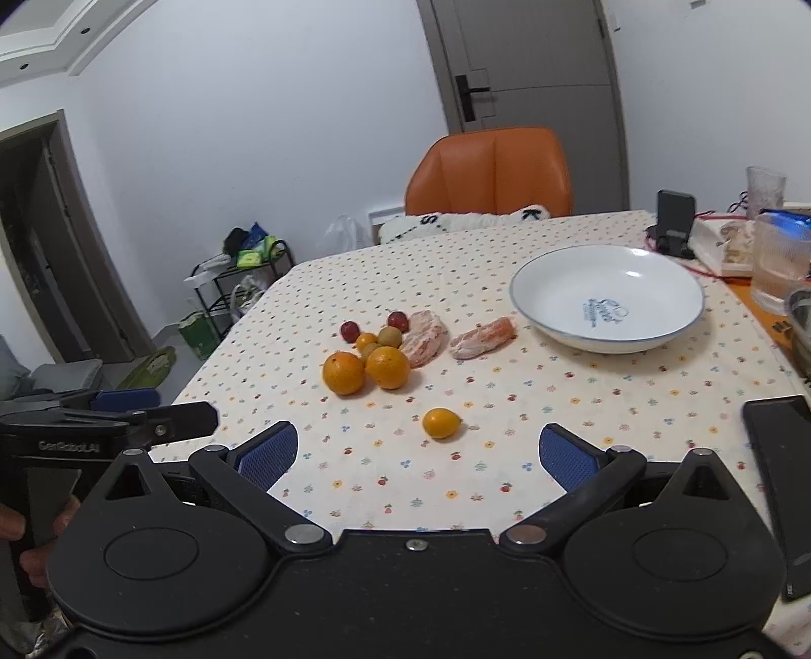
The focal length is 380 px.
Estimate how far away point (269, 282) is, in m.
1.944
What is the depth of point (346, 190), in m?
1.828
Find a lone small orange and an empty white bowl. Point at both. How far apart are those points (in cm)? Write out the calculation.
Lone small orange: at (442, 422), depth: about 27.6 cm
Empty white bowl: at (609, 299), depth: about 37.6 cm
Difference across the image: about 21.7 cm
Depth difference = 37.6 - 27.6 = 10.0 cm
Total distance = sqrt(difference across the image^2 + depth difference^2) = sqrt(21.7^2 + 10.0^2) = 23.9 cm
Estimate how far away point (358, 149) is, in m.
1.705
